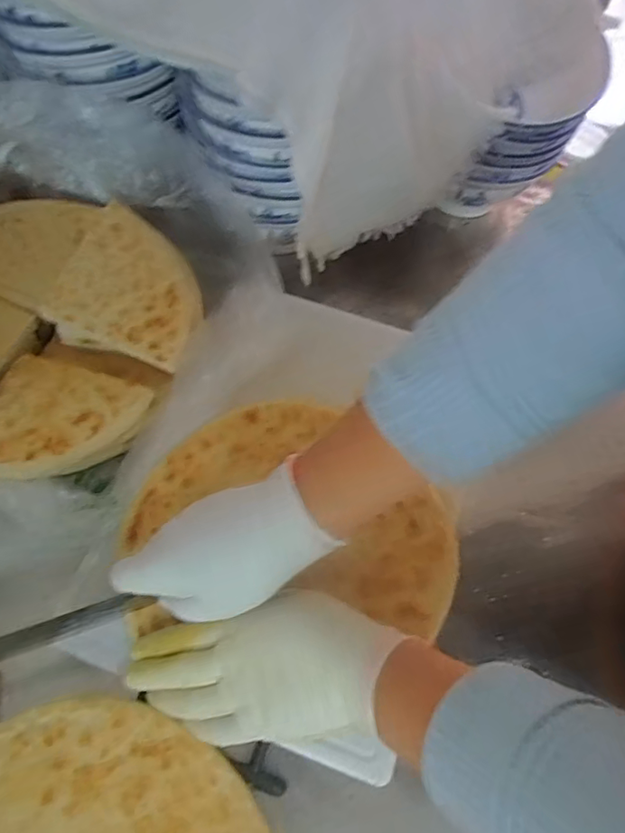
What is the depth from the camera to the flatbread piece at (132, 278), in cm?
51.2
